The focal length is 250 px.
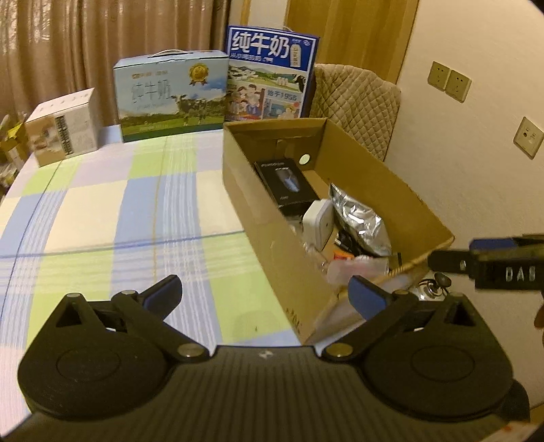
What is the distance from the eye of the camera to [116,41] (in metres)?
0.958

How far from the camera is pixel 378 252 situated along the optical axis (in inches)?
13.21

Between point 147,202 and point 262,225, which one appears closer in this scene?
point 262,225

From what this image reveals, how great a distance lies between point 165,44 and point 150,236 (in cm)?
127.6

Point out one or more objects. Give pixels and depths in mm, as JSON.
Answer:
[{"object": "white plug adapter", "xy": [318, 223], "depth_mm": 363}, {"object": "silver foil pouch", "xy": [360, 221], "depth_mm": 380}, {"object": "small white box", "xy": [63, 127], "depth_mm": 425}, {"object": "open cardboard box", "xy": [401, 193], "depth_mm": 345}, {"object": "checked tablecloth", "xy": [112, 210], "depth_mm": 396}, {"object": "black product box", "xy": [289, 184], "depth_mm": 431}]

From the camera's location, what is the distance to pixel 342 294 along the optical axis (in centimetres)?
19.5

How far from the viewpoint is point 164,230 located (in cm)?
38.5

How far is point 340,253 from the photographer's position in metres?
0.373

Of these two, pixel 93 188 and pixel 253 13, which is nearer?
pixel 93 188

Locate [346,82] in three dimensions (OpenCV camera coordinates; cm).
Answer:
(25.5, -42.7, 69.9)

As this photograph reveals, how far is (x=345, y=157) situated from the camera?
17.76 inches

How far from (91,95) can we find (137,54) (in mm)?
923

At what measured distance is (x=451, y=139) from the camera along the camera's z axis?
0.643 m

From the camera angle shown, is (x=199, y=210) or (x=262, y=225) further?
(x=199, y=210)

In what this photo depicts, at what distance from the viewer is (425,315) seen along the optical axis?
7.6 centimetres

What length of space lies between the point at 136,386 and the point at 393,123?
1.049 metres

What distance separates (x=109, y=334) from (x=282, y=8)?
804 mm

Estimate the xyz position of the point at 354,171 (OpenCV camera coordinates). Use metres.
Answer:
(0.159, -0.082, 0.436)
